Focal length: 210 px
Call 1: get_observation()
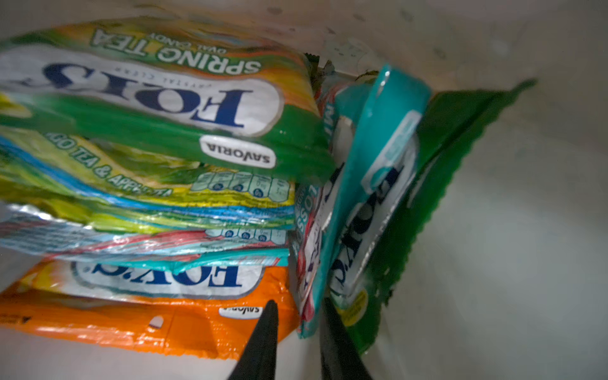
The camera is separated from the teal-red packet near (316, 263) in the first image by 8.8 centimetres.
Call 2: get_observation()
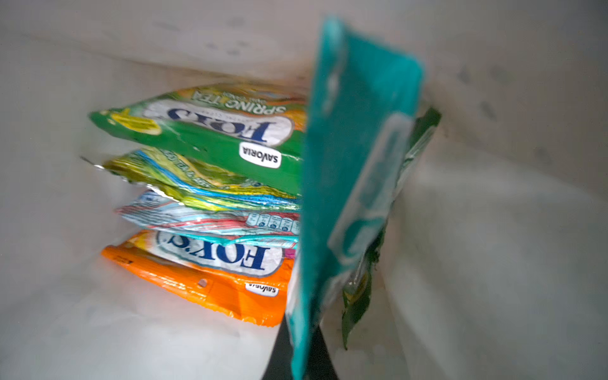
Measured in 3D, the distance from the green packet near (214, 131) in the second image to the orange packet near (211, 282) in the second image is 9.8 centimetres.
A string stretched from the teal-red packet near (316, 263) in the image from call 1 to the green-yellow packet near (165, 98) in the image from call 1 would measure 8.1 centimetres.
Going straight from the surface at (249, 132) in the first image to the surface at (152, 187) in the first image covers 4.6 centimetres.
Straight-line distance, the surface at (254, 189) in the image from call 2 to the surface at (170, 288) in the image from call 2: 8.6 centimetres.
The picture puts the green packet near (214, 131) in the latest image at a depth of 11.1 centimetres.
